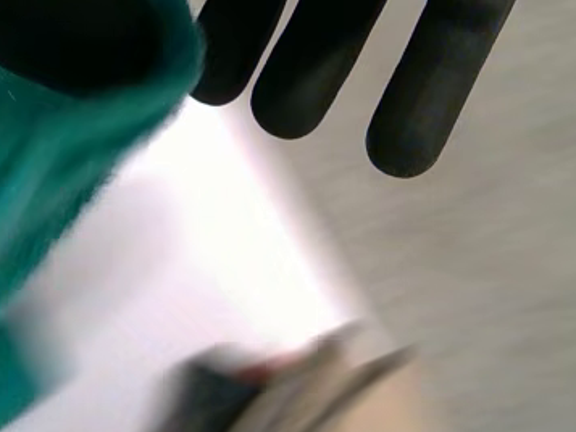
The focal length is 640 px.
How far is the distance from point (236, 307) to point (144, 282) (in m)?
0.107

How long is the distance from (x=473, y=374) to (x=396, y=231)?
0.160m

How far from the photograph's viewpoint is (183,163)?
1.768 ft

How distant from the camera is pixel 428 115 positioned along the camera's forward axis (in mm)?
122

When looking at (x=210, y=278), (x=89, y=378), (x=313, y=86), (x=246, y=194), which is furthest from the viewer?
(x=246, y=194)

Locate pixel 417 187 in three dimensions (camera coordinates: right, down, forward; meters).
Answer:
(0.118, -0.028, 0.611)

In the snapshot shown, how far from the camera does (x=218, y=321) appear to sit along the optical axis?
0.488 metres

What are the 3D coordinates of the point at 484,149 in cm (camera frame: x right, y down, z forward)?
(17.2, -6.0, 58.1)

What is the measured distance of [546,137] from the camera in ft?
1.849

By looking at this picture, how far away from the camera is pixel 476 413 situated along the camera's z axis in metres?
0.670

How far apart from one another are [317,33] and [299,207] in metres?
0.526

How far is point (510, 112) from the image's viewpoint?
0.564 m

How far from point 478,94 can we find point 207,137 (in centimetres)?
24.5

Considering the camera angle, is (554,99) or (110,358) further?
(554,99)

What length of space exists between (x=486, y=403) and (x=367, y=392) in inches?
14.85

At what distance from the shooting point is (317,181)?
63.9 centimetres

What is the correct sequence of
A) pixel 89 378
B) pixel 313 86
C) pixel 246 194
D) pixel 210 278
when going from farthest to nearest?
pixel 246 194 > pixel 210 278 > pixel 89 378 > pixel 313 86

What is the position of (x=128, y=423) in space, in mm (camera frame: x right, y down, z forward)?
(-92, 118, 367)

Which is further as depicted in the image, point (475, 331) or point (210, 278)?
point (475, 331)

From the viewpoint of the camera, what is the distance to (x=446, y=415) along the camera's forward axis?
68.1 cm

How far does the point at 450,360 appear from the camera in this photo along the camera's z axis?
659 millimetres

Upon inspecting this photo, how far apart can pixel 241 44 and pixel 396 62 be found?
1.544 ft

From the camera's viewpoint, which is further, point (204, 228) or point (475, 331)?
point (475, 331)
